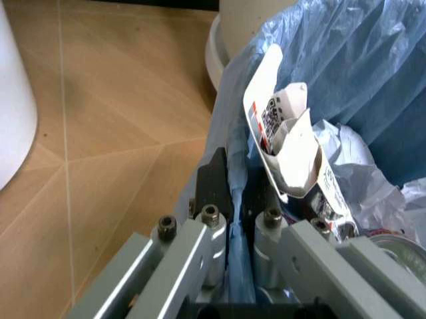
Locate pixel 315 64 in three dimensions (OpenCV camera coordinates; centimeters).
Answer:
(9.1, -6.4, 18.8)

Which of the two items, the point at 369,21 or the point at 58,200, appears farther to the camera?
the point at 58,200

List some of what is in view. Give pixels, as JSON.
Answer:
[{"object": "white barcode wrapper", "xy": [282, 142]}]

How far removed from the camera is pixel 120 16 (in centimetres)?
66.1

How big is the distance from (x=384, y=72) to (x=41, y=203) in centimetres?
51.6

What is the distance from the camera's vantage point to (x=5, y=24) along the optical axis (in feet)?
1.10

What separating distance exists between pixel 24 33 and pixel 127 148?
1.168ft

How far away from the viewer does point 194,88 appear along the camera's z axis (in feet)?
2.05

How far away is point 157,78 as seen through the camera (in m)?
0.60

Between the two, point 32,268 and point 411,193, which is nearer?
point 411,193

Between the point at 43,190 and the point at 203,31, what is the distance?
0.60 m

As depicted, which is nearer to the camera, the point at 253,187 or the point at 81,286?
the point at 253,187

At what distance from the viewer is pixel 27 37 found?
0.52 m

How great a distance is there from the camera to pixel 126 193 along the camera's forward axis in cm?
44.0

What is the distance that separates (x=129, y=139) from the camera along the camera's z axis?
493 millimetres

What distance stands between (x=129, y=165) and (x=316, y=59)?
399mm

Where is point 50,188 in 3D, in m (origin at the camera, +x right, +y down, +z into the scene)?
(-0.306, 0.039, 0.400)

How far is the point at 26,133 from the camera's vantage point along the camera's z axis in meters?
0.40
